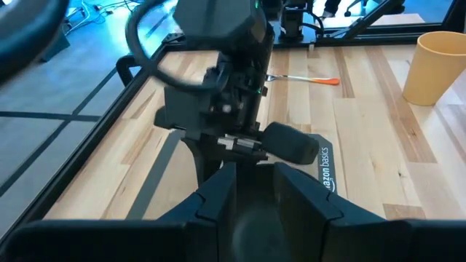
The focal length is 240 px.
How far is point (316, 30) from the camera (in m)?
0.614
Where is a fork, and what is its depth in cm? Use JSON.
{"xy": [329, 81], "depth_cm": 50.6}
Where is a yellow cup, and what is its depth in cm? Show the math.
Pixel: (439, 60)
Endpoints: (427, 105), (447, 32)
Apparent size = √((447 - 427)² + (105 - 32)²) = 76 px
Real size ≈ 12.1 cm
Distance = focal length · real size / apparent size = 240 · 12.1 / 76 = 38.2 cm
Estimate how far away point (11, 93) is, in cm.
241.5
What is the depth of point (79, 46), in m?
3.088
